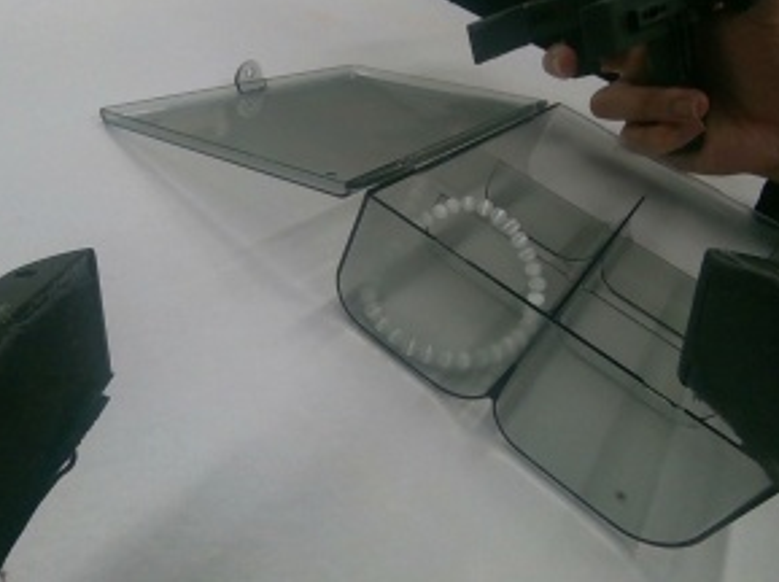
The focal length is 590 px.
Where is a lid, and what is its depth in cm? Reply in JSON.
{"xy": [349, 103], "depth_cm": 32.3}
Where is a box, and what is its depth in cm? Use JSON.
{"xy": [583, 224], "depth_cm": 29.9}
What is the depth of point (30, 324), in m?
0.071
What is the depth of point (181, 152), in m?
0.242
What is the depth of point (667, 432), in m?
0.142
